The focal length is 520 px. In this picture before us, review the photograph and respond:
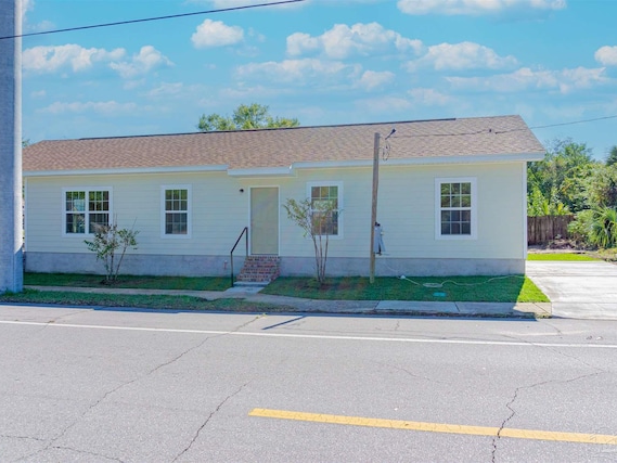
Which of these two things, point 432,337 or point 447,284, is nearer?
point 432,337

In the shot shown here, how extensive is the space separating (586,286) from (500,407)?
32.9 feet

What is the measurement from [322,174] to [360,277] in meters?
3.41

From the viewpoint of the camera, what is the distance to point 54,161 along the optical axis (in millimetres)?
19267

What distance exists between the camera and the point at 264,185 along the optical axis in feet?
55.0

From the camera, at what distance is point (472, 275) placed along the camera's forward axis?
49.6 feet

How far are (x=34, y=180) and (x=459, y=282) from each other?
14989 mm

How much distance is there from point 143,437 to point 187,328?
5068 mm

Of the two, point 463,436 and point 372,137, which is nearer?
point 463,436

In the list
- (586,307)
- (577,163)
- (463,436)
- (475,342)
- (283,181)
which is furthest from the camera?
(577,163)

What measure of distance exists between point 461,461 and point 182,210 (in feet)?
48.1

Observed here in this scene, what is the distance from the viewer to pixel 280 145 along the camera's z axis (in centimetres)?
1858

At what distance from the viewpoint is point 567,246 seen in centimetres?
2585

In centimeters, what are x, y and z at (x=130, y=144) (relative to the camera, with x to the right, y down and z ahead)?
(-714, -348, 2079)

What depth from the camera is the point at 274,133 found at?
67.3 ft

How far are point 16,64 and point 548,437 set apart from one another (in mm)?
14978

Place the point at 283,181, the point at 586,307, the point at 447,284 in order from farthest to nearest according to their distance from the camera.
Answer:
1. the point at 283,181
2. the point at 447,284
3. the point at 586,307

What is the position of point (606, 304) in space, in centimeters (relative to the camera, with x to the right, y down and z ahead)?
(653, 159, 1147)

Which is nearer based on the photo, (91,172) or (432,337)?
(432,337)

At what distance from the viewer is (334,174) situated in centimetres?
1617

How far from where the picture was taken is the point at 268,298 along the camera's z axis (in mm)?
12966

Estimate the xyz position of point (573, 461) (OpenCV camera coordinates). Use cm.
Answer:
(197, 171, 390)

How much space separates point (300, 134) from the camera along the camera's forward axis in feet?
65.1
